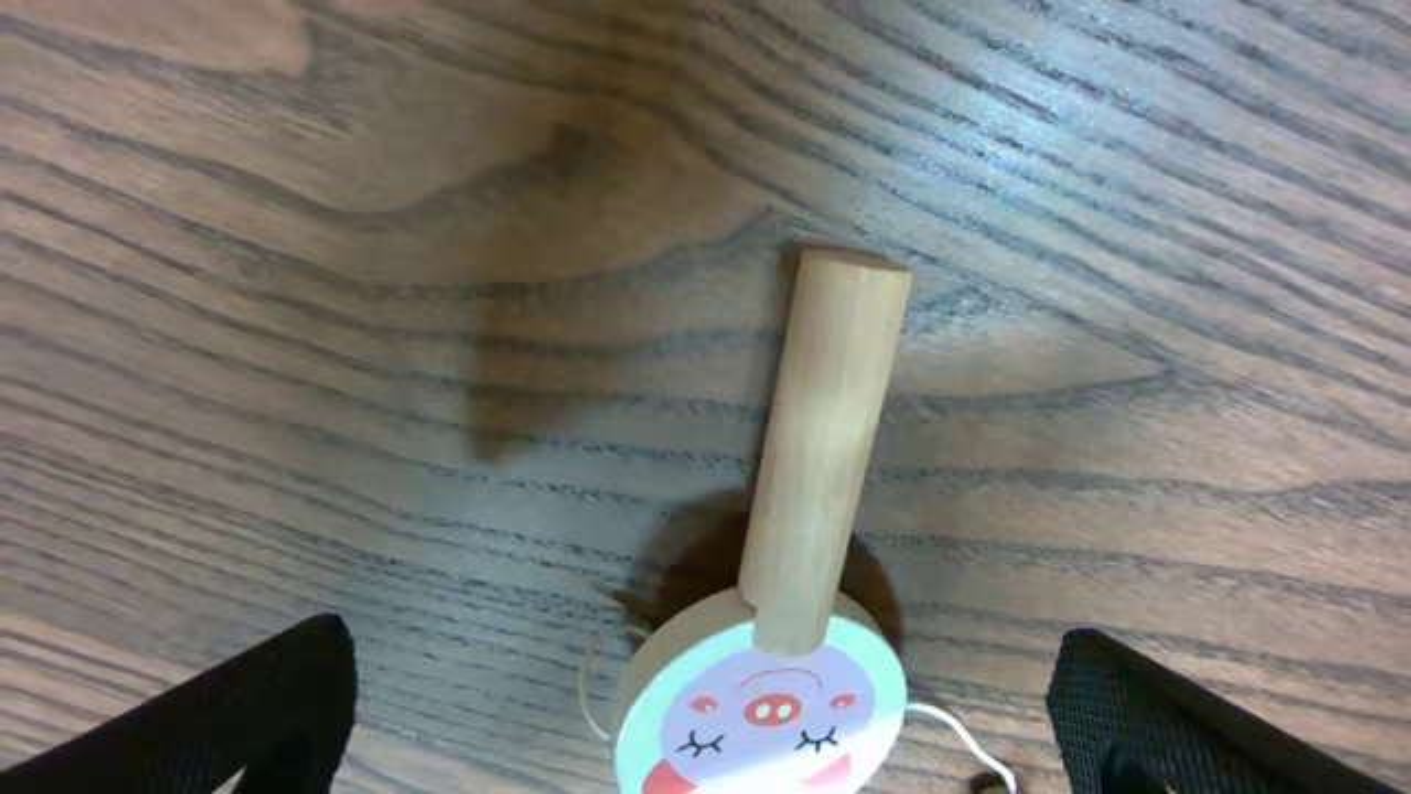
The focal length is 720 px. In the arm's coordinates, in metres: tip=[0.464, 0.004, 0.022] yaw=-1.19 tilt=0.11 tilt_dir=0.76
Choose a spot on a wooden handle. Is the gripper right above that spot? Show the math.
Wooden handle: pixel (849, 294)
Going straight down, the gripper lands at: (712, 527)
Gap right in the image ≈ 0.019 m
Gap up in the image ≈ 0.044 m
Image right, in the arm's axes = (cos(yaw), sin(yaw)) = (cos(-1.19), sin(-1.19)) = (0.372, -0.928)
Image up, in the arm's axes = (-sin(yaw), cos(yaw)) = (0.928, 0.372)
Move = gap right × image right + gap up × image up = 0.019 × (0.372, -0.928) + 0.044 × (0.928, 0.372) = (0.048, -0.001) m
New position = tip + move = (0.464, 0.004) + (0.048, -0.001) = (0.512, 0.003) m
Length of the move = √(0.048² + (-0.001)²) = 0.048 m
Lined up (within 0.02 m)? 0.048 ≥ 0.02, so no
